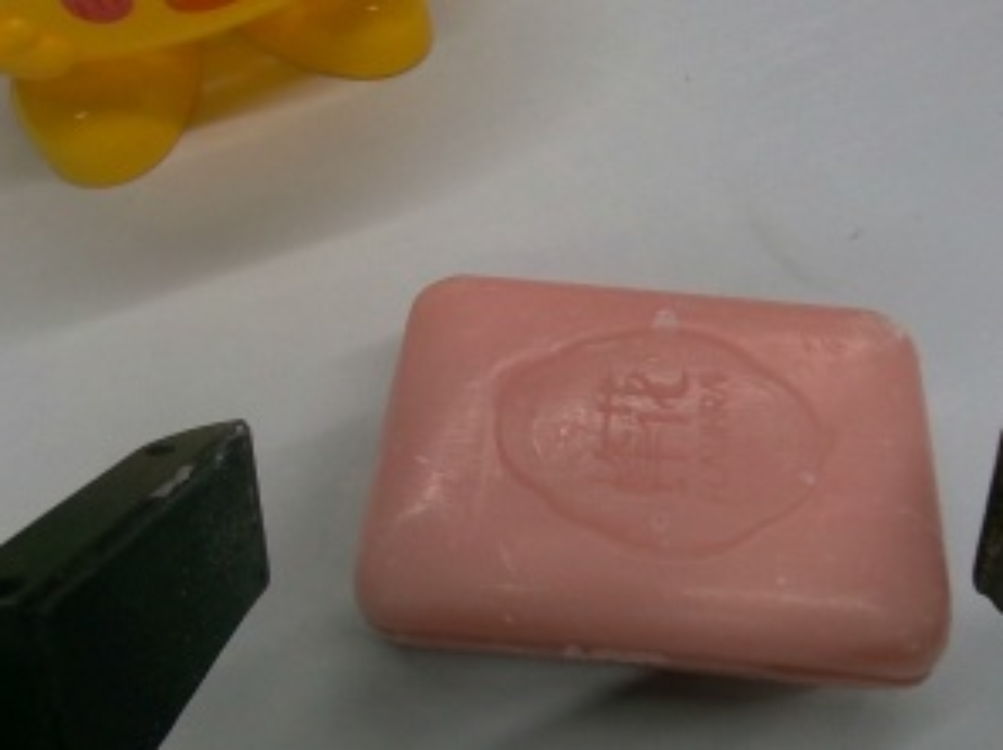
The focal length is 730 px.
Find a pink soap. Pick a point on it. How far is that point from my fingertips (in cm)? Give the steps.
Where the fingertips would meet: pixel (613, 447), depth ≈ 11.2 cm
Pink soap: pixel (653, 505), depth ≈ 9.2 cm
Forward = object depth - fingertip depth = 9.2 - 11.2 = -2.0 cm
Right of the fingertips ≈ 0.3 cm
Down from the fingertips ≈ 0.6 cm
Straight-line distance = √(forward² + right² + down²) = √((-2.0)² + 0.3² + 0.6²) = 2.1 cm
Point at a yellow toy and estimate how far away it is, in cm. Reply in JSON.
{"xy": [339, 42], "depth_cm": 15.3}
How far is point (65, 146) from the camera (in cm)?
14.1
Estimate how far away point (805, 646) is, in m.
0.087
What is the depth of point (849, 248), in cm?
14.5
